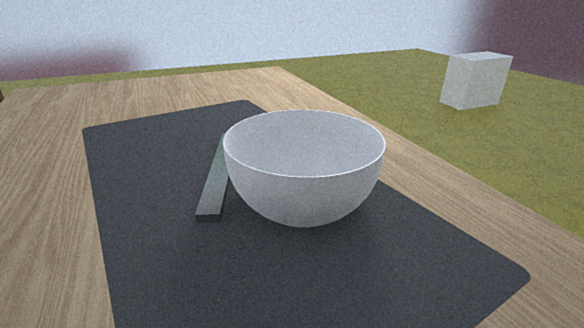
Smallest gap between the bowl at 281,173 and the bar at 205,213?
2.1 centimeters
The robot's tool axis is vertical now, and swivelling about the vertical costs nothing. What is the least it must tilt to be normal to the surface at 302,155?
57°
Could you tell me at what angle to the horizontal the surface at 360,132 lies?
87°
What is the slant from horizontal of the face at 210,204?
0°
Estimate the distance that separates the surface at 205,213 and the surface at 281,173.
11.0 centimeters
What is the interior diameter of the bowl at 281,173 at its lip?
15.3 centimeters
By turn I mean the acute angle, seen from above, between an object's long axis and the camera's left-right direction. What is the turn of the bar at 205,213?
87°
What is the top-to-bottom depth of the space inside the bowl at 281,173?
7.2 centimeters
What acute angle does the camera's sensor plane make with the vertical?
29°
